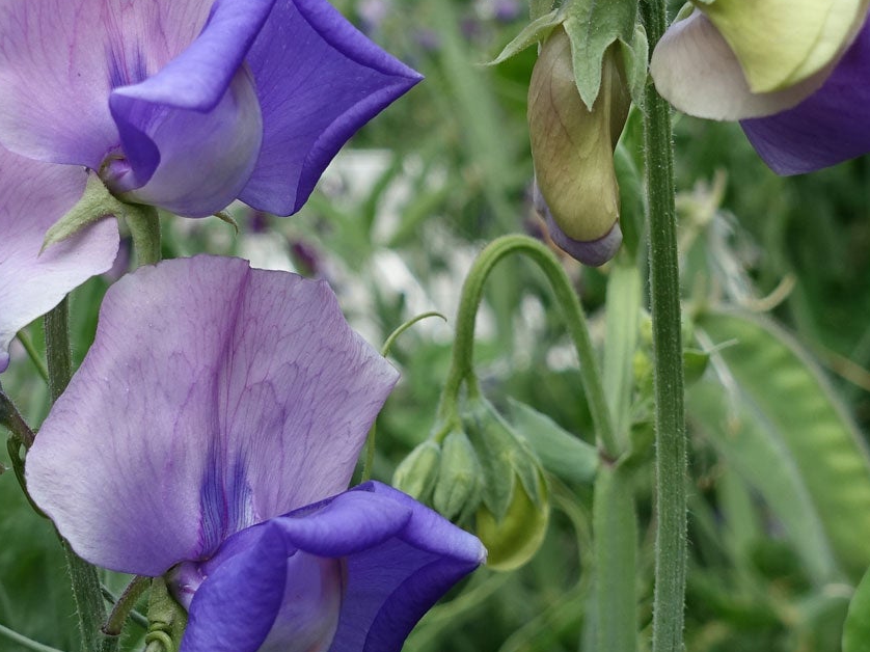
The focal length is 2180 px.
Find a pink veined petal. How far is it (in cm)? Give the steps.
Position in the image: (204, 413)
Edge pixels: (48, 513), (344, 320)
Apparent size = √((344 - 48)² + (513 - 320)²) = 353 px
Physical size ≈ 3.3 cm
Distance from the camera = focal length × physical size / apparent size = 2180 × 3.3 / 353 = 20.4 cm
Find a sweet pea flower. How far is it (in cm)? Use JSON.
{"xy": [159, 44], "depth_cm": 20.9}
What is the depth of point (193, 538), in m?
0.204
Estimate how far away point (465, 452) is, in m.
0.247
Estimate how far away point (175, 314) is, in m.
0.198
